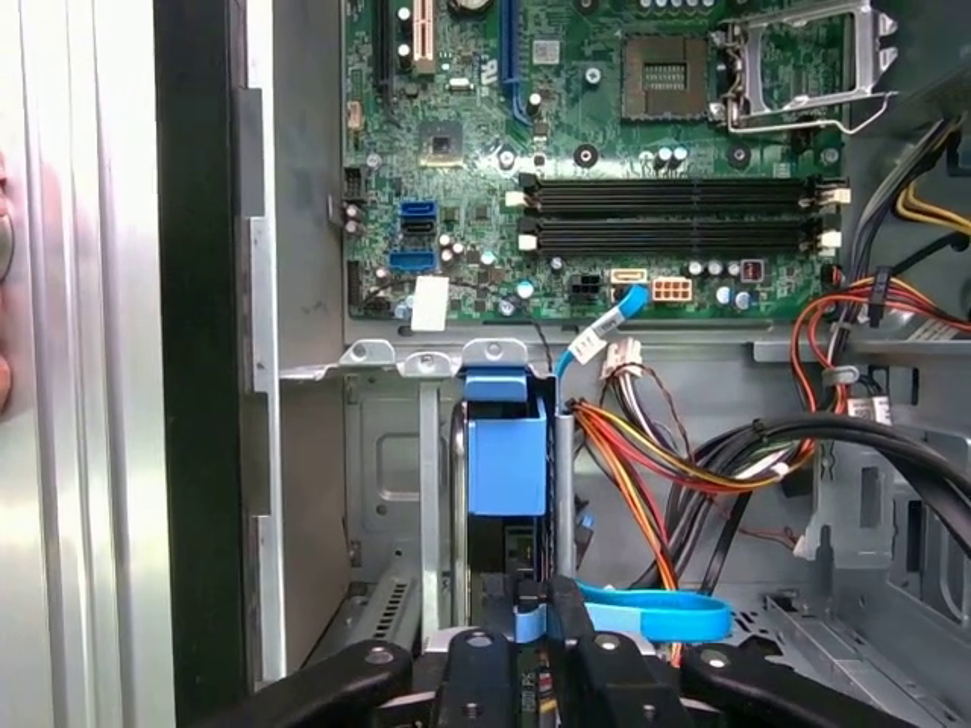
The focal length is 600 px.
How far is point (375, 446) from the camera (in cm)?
32.4
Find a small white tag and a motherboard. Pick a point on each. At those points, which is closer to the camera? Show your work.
Small white tag: at (430, 311), depth ≈ 24.3 cm
Motherboard: at (543, 158), depth ≈ 29.9 cm
Comparison: 24.3 < 29.9
Answer: small white tag
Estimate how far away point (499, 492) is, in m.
0.165
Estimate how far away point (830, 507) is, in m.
0.260
